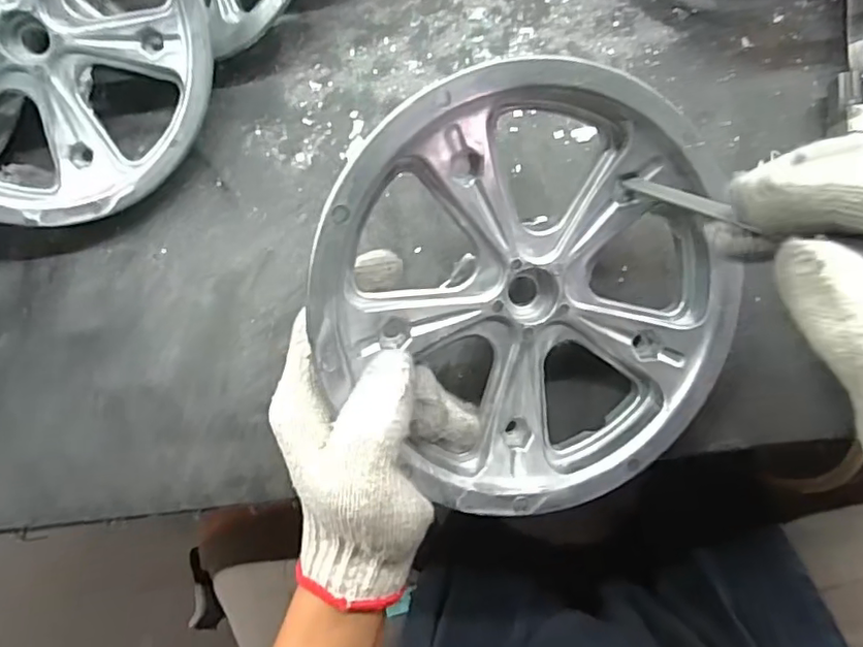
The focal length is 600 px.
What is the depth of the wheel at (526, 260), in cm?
30.1
